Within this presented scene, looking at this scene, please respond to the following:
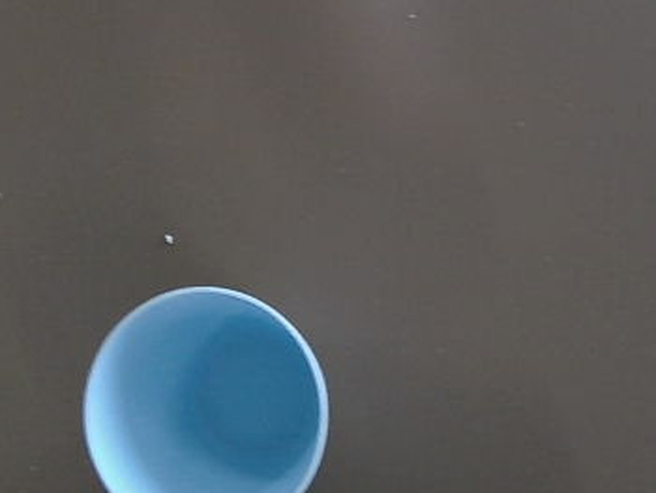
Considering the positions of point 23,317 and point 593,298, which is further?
point 23,317

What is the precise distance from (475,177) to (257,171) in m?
0.089

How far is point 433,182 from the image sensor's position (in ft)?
1.150

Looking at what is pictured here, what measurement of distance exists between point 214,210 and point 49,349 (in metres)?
0.088

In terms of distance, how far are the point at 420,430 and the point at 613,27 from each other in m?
0.180

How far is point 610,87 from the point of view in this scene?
0.348 m

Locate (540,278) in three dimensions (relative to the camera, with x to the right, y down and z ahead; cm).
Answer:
(8.4, 1.3, 34.2)

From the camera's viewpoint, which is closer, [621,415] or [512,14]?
[621,415]

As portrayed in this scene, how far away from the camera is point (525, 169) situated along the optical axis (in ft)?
1.140

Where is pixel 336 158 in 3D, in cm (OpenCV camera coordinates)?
(0.3, -3.6, 35.6)

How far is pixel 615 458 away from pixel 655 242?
85 mm

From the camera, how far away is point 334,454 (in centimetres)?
34.3

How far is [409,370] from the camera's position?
34.3cm

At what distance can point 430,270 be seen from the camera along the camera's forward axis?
1.138ft

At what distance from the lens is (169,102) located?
366mm

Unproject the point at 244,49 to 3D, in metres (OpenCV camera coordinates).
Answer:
(-0.035, -0.083, 0.365)

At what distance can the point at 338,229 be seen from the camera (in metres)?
0.352

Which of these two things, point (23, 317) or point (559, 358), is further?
point (23, 317)

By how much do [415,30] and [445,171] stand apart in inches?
2.38

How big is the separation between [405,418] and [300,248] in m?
0.079

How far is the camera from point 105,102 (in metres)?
0.369
